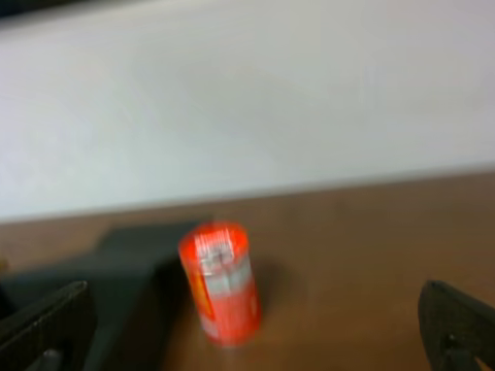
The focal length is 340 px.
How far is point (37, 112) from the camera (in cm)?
64.5
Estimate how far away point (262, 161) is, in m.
0.649
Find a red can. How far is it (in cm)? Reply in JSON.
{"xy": [215, 245], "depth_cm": 34.8}
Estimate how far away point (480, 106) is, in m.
0.581
